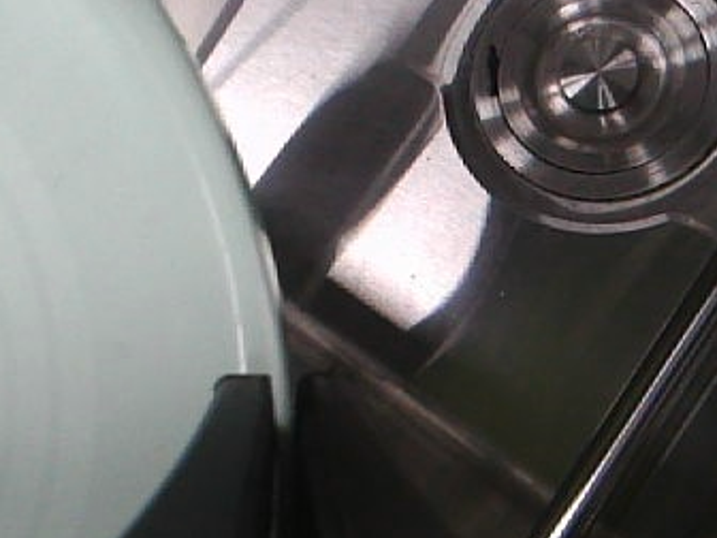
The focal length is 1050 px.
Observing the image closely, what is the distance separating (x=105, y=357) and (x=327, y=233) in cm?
33.6

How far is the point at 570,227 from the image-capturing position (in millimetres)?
439

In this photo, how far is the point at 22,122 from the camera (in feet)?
0.455

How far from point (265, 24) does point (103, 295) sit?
0.379m

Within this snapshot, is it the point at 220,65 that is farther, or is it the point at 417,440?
the point at 220,65

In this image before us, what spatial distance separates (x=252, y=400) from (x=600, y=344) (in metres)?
0.340

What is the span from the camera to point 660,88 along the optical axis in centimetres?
43.2

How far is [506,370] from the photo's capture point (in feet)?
1.446

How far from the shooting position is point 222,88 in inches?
19.70

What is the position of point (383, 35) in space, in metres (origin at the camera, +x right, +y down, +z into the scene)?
(0.011, -0.107, 0.476)

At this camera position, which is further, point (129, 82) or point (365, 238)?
point (365, 238)

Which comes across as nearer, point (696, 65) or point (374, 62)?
point (696, 65)

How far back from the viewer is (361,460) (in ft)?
0.317

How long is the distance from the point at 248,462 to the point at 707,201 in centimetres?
36.1

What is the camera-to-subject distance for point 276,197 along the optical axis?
0.484 meters

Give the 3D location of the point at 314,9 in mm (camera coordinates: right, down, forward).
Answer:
(-20, -123, 490)

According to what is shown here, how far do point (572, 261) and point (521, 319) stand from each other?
0.031 m

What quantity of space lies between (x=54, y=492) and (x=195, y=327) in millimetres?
32

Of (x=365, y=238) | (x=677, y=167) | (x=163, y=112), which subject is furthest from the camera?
(x=365, y=238)

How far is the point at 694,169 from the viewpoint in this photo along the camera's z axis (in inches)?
16.72

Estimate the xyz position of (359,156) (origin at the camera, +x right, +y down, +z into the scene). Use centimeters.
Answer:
(0.1, -5.0, 47.3)

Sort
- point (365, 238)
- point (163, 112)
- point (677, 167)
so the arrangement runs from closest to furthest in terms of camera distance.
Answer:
point (163, 112) → point (677, 167) → point (365, 238)

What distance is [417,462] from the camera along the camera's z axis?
45.3 centimetres
